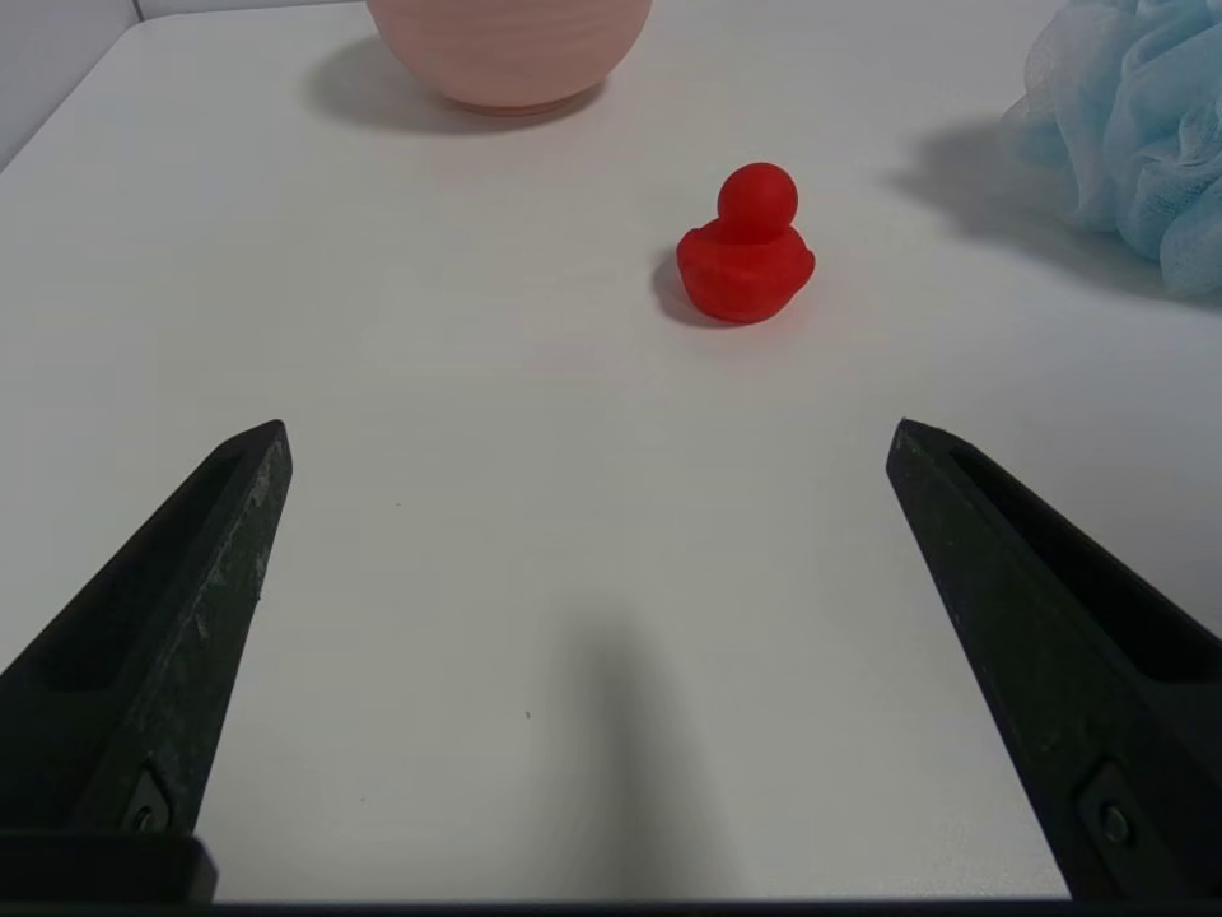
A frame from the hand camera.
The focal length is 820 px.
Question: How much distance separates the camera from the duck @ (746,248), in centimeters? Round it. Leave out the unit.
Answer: 26

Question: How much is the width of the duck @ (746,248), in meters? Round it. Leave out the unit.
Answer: 0.05

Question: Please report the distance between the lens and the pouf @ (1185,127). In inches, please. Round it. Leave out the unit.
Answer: 10

